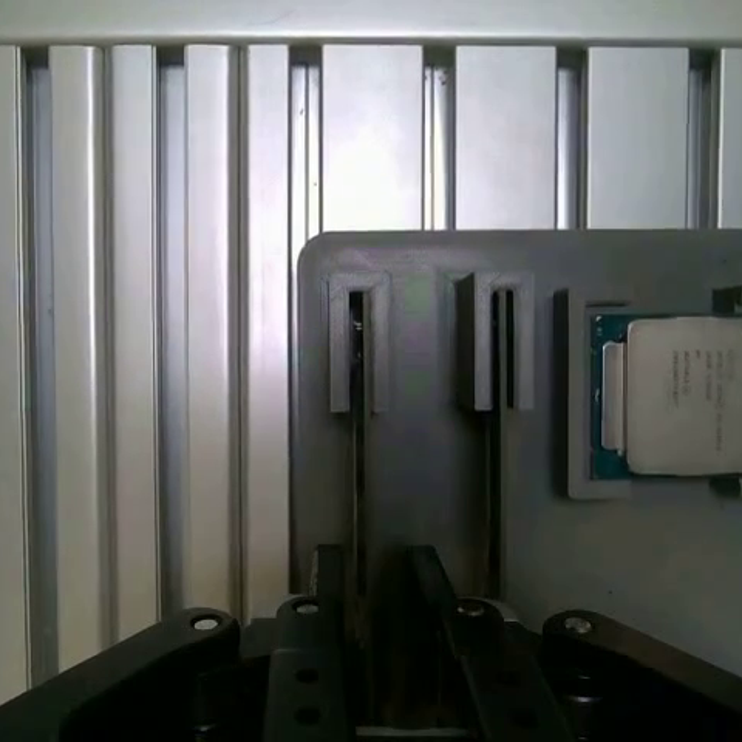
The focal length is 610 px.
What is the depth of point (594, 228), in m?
0.18
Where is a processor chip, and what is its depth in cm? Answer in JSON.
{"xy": [687, 394], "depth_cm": 16.1}
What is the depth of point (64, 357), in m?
0.18
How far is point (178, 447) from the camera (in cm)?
18.1
